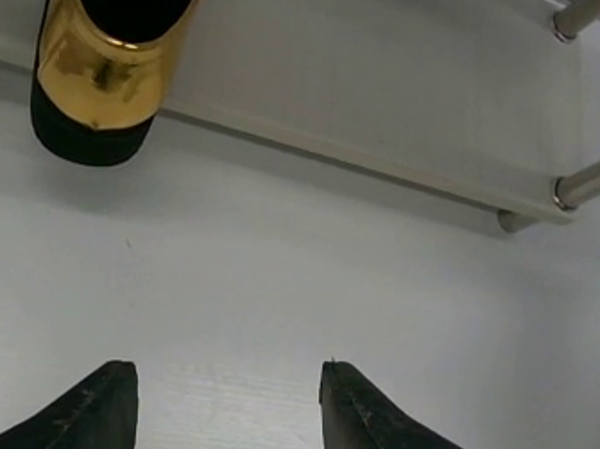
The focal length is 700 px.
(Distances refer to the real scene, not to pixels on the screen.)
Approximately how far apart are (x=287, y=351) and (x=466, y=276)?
17.9 cm

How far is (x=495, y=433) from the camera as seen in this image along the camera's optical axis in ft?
1.82

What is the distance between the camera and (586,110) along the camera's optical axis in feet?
2.36

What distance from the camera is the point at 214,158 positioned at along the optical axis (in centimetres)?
52.2

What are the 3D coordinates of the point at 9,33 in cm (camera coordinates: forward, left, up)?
(41.7, 17.3, 11.3)

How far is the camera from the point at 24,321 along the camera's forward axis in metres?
0.43

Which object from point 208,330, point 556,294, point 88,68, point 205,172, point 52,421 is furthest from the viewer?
point 556,294

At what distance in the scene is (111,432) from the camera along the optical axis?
121 mm

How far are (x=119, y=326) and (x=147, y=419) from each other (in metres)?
0.06

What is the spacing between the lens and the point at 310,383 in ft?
1.64

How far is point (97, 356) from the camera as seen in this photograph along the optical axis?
44.1cm

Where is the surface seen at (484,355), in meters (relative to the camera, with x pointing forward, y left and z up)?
(0.573, -0.150, -0.107)

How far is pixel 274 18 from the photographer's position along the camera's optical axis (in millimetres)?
506

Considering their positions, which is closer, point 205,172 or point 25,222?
point 25,222

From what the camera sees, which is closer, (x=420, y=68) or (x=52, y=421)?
(x=52, y=421)

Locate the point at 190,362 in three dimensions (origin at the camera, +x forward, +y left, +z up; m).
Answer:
(0.466, 0.074, -0.094)

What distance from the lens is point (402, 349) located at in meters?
0.54

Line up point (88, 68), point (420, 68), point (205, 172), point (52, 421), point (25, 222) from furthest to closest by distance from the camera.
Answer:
point (420, 68) > point (205, 172) > point (25, 222) > point (88, 68) > point (52, 421)

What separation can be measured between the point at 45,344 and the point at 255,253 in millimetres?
162

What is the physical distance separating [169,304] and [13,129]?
15.7cm

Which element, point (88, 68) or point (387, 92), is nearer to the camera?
point (88, 68)

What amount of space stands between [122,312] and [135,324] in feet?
0.04

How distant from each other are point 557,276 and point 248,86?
0.34m
